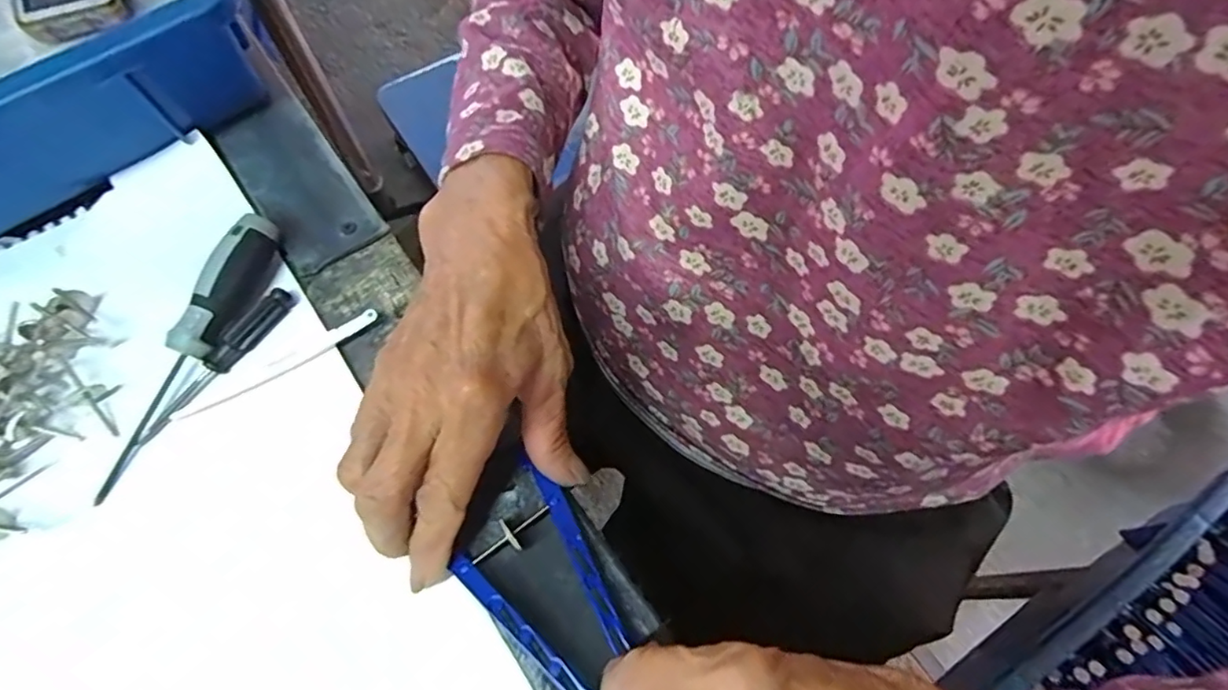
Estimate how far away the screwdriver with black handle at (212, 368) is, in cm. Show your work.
Edges: (136, 433), (294, 294)
True span ≈ 10.2 cm
Apparent span = √((294 − 136)² + (433 − 294)²) = 210 px
Focal length ≈ 570 px
Distance from the camera = focal length × true span ÷ apparent span = 570 × 10.2 ÷ 210 = 27.7 cm
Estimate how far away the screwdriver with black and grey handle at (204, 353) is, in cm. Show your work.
Edges: (270, 221), (94, 504)
True span ≈ 15.9 cm
Apparent span = √((270 − 94)² + (504 − 221)²) = 333 px
Distance from the camera = focal length × true span ÷ apparent span = 570 × 15.9 ÷ 333 = 27.2 cm
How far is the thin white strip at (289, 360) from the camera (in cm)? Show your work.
Edges: (177, 421), (377, 313)
True span ≈ 11.1 cm
Apparent span = √((377 − 177)² + (421 − 313)²) = 227 px
Distance from the camera = focal length × true span ÷ apparent span = 570 × 11.1 ÷ 227 = 27.9 cm
